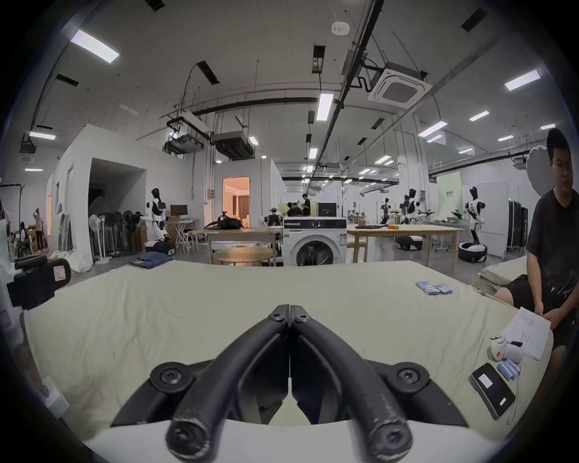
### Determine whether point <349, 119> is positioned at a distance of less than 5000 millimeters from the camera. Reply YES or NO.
NO

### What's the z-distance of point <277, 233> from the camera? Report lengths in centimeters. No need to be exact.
About 172 centimeters

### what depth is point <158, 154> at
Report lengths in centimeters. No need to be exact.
About 405 centimeters

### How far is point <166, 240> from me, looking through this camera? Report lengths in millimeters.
About 3172 millimeters

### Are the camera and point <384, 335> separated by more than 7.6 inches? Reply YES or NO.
YES

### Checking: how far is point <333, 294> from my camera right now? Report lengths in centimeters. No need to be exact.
About 63 centimeters

